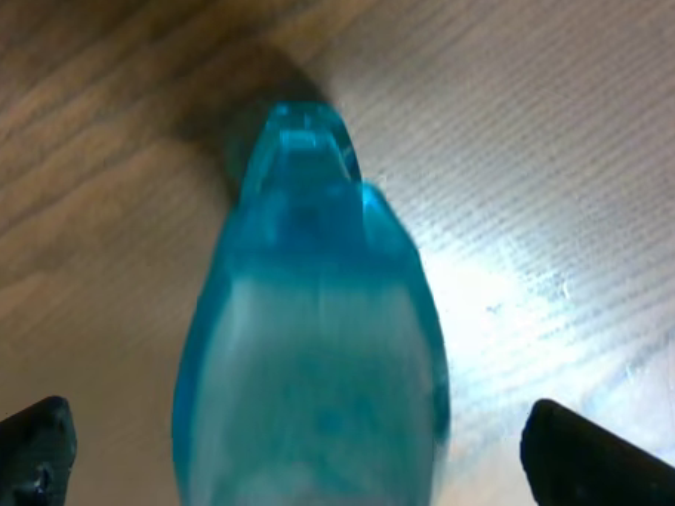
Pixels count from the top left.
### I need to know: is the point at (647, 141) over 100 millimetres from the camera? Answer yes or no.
yes

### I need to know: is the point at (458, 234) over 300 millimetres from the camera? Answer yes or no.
no

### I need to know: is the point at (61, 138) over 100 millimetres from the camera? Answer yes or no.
yes

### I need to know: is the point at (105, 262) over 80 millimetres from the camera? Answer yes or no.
yes

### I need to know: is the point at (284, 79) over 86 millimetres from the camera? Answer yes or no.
yes

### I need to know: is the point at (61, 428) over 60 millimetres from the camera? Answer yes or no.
yes

